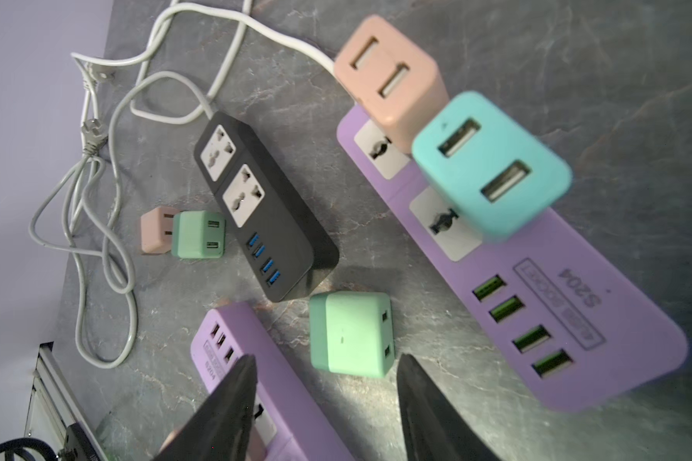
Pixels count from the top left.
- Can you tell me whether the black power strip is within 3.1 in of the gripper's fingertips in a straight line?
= no
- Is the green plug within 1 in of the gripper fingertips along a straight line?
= no
